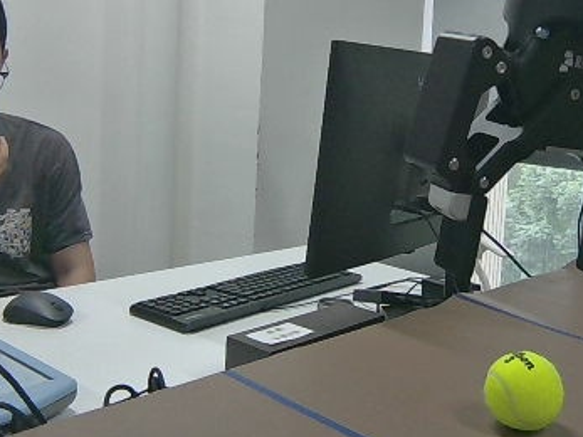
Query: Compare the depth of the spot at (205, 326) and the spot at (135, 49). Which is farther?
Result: The spot at (135, 49).
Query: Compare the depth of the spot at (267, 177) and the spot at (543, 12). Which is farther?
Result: The spot at (267, 177).
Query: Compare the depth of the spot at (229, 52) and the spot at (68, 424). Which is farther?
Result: The spot at (229, 52).
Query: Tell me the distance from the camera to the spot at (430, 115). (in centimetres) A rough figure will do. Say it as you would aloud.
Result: Thirty-three centimetres.
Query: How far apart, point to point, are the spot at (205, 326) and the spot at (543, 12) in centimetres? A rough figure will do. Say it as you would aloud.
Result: Ninety-eight centimetres.
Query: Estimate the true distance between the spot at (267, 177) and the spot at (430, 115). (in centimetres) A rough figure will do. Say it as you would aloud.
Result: Two hundred fifteen centimetres.
